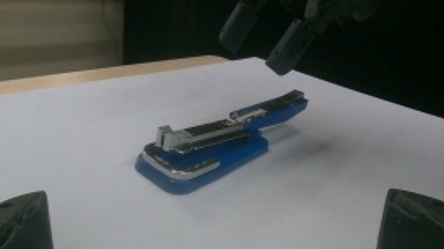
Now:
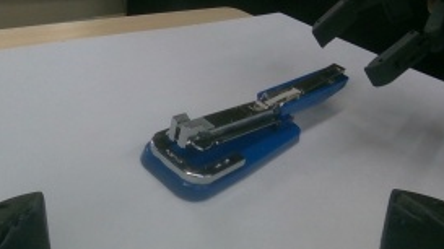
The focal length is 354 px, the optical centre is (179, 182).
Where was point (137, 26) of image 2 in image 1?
[130, 72]
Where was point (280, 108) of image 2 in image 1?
[248, 123]
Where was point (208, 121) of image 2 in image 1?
[188, 131]
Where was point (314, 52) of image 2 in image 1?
[284, 86]
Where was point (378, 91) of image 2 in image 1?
[340, 113]
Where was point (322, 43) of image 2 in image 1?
[284, 74]
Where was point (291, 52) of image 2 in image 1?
[264, 86]
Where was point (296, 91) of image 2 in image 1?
[262, 111]
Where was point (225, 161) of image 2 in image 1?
[203, 163]
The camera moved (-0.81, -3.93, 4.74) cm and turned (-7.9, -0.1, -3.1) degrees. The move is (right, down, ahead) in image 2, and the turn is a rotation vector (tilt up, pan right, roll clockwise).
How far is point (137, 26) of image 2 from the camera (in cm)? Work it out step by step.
Same point in image 1: (130, 72)
Lens distortion: small
With the camera's turn undone = (130, 72) rotated by (7.9, 0.1, 3.1) degrees = (136, 13)
Parallax in y = 13 − 26 = -13 px
Pixels from centre = 13 − 182 = -169 px
Depth = (focal length × move down − pixels from centre × move ahead) / parallax = (354 × (-3.93) − (-169) × 4.74) / (-13) = (-1391.22 − (-801.06)) / (-13) = -590.16 / (-13) = 45.4 cm
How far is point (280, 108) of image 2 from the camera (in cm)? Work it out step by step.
Same point in image 1: (248, 123)
Lens distortion: small
With the camera's turn undone = (248, 123) rotated by (7.9, 0.1, 3.1) degrees = (255, 75)
Parallax in y = 75 − 108 = -33 px
Pixels from centre = 75 − 182 = -107 px
Depth = (focal length × move down − pixels from centre × move ahead) / parallax = (354 × (-3.93) − (-107) × 4.74) / (-33) = (-1391.22 − (-507.18)) / (-33) = -884.04 / (-33) = 26.8 cm
